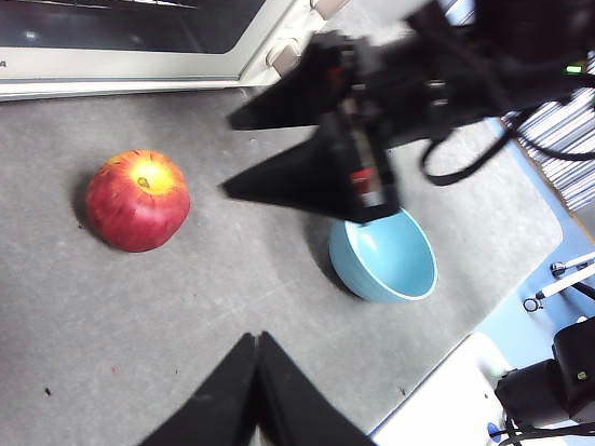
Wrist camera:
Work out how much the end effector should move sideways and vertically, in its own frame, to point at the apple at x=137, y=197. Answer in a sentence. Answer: The alignment correction needed for the apple at x=137, y=197 in the end effector's frame is 8.4 cm left and 2.8 cm down.
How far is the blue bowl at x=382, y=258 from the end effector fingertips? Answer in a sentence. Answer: The blue bowl at x=382, y=258 is 43.9 cm away.
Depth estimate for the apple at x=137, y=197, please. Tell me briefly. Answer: About 34.0 cm.
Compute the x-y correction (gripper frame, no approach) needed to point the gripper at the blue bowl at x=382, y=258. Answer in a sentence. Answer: It's 13.6 cm right and 15.1 cm down in the gripper's frame.
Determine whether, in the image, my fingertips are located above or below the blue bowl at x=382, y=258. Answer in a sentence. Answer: The fingertips appear below the blue bowl at x=382, y=258 in the image.
